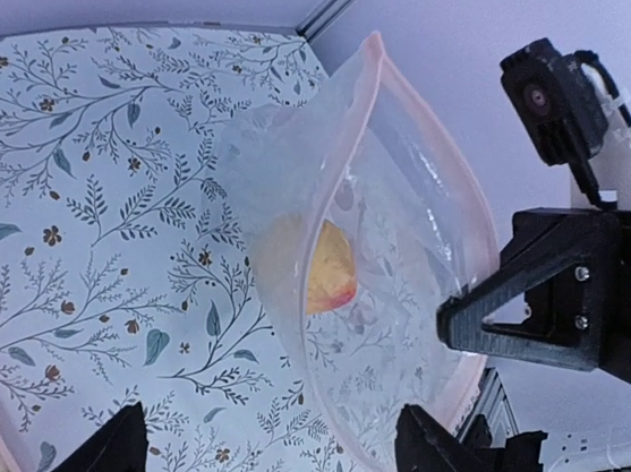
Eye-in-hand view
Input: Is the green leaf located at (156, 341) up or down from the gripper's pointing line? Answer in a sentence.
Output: In the gripper's own frame, pointing straight at the green leaf located at (156, 341) requires the gripper to move down.
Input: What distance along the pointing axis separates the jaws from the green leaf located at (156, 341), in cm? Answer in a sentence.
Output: Measured along the approach axis, the fingertips are short of the green leaf located at (156, 341) by 17.4 centimeters.
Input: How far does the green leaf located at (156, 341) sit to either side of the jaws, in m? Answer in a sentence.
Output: To be in line with the green leaf located at (156, 341), the fingertips should slide 0.096 meters to the left.
